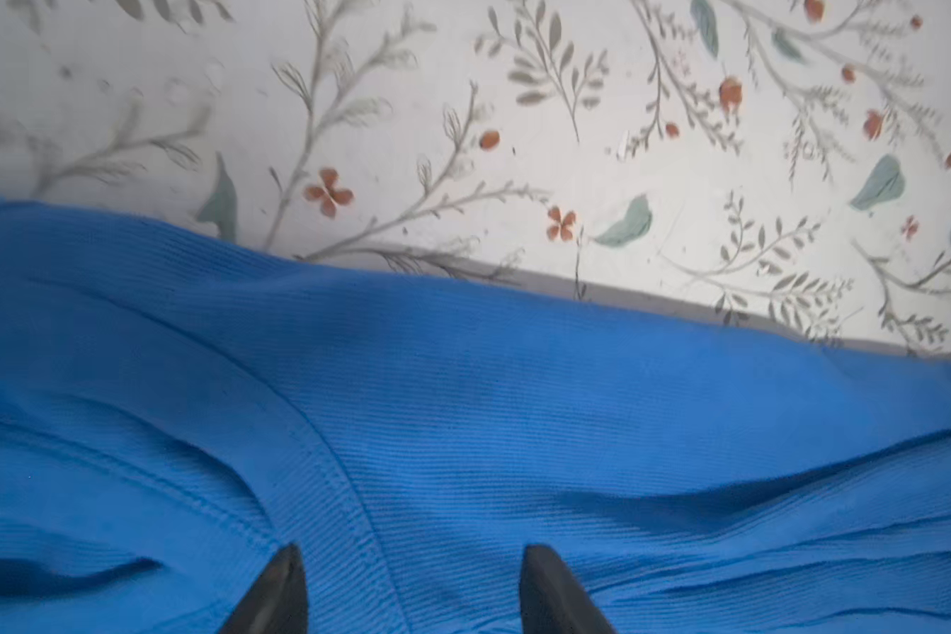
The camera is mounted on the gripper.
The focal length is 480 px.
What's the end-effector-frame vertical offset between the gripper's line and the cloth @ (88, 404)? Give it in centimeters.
Up by 0.7 centimetres.
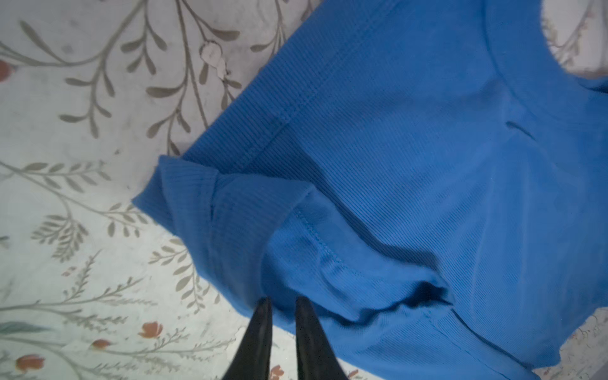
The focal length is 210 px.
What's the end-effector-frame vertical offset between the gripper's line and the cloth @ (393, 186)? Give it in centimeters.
Up by 3.2 centimetres.
